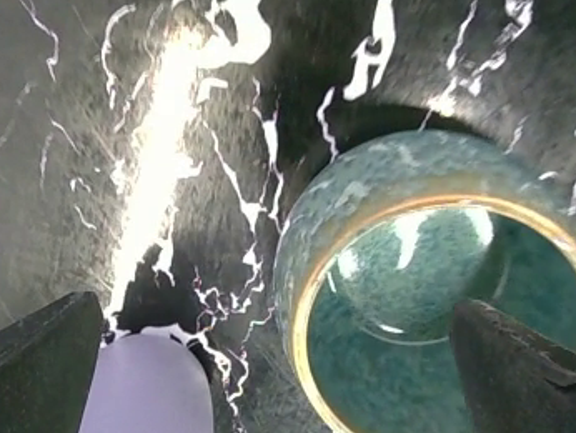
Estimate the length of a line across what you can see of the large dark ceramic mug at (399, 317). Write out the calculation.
True span: about 9.6 cm
Endpoints: (308, 395), (551, 190)
Span in pixels = sqrt((551 - 308)^2 + (395 - 190)^2) = 318 px
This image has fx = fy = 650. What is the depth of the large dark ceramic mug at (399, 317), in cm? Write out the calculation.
Depth = focal length * true span / span in pixels = 650 * 9.6 / 318 = 19.6 cm
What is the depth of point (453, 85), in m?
0.250
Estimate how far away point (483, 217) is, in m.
0.263
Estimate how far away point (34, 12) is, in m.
0.249
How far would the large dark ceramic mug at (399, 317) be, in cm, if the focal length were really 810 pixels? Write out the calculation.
Depth = focal length * true span / span in pixels = 810 * 9.6 / 318 = 24.5 cm
